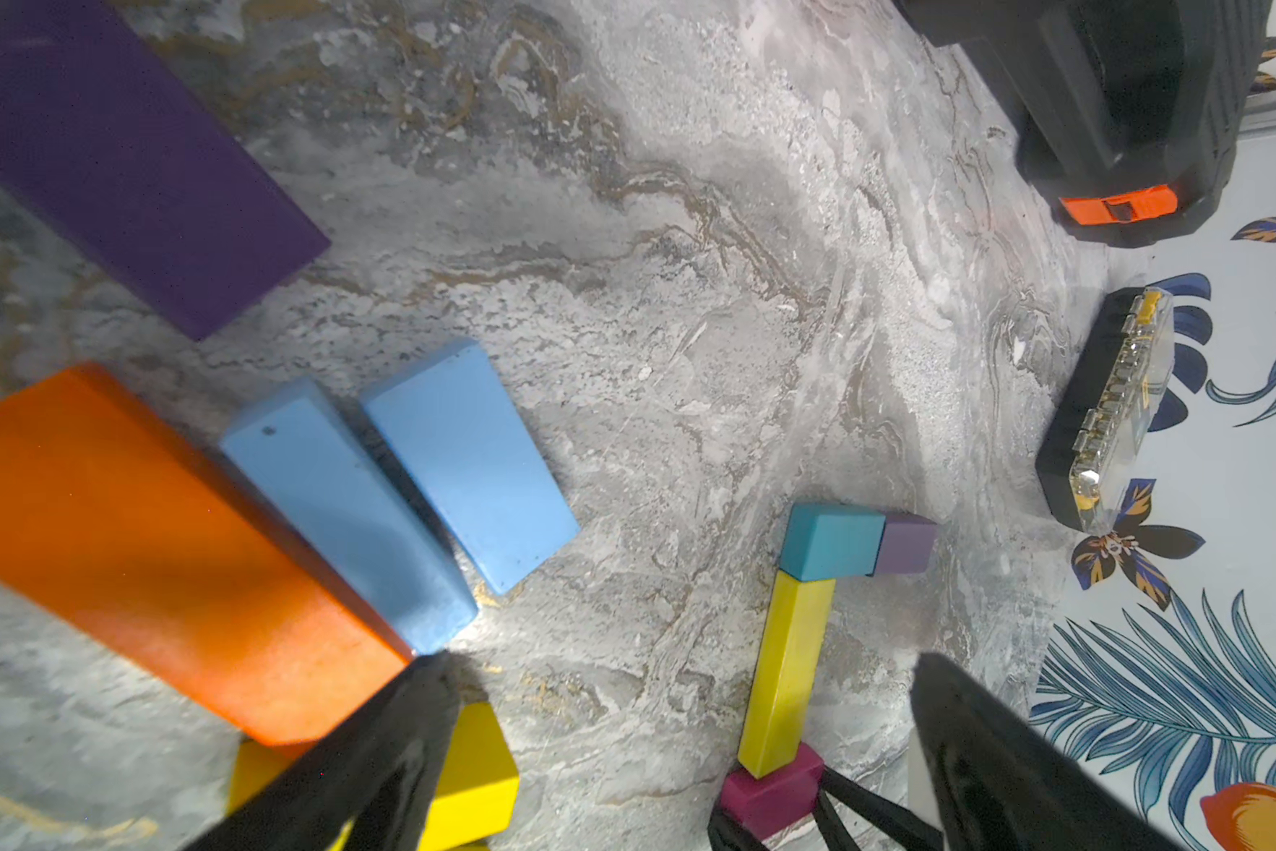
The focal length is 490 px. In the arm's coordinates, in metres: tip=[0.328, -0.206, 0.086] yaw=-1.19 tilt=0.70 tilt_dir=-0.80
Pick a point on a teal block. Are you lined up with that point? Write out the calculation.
Teal block: at (832, 541)
Spot straight below the gripper: (559, 559)
Error right in the image ≈ 0.131 m
Error up in the image ≈ -0.036 m (as if seen from straight overhead; perspective puts the point's pixel above the landing spot)
Image right, in the arm's axes = (cos(yaw), sin(yaw)) = (cos(-1.19), sin(-1.19)) = (0.372, -0.928)
Image up, in the arm's axes = (-sin(yaw), cos(yaw)) = (0.928, 0.372)
Move = error right × image right + error up × image up = 0.131 × (0.372, -0.928) + (-0.036) × (0.928, 0.372) = (0.015, -0.135) m
Target = tip + move = (0.328, -0.206) + (0.015, -0.135) = (0.343, -0.341) m
Length of the move = √(0.015² + (-0.135)²) = 0.136 m
Lined up (within 0.02 m)? 0.136 ≥ 0.02, so no
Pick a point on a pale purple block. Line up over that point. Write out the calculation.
Pale purple block: at (904, 544)
Spot straight below the gripper: (559, 559)
Error right in the image ≈ 0.195 m
Error up in the image ≈ -0.057 m (as if seen from straight overhead; perspective puts the point's pixel above the landing spot)
Image right, in the arm's axes = (cos(yaw), sin(yaw)) = (cos(-1.19), sin(-1.19)) = (0.372, -0.928)
Image up, in the arm's axes = (-sin(yaw), cos(yaw)) = (0.928, 0.372)
Move = error right × image right + error up × image up = 0.195 × (0.372, -0.928) + (-0.057) × (0.928, 0.372) = (0.020, -0.202) m
Target = tip + move = (0.328, -0.206) + (0.020, -0.202) = (0.348, -0.408) m
Length of the move = √(0.020² + (-0.202)²) = 0.203 m
Lined up to begin with (within 0.02 m)? 0.203 ≥ 0.02, so no
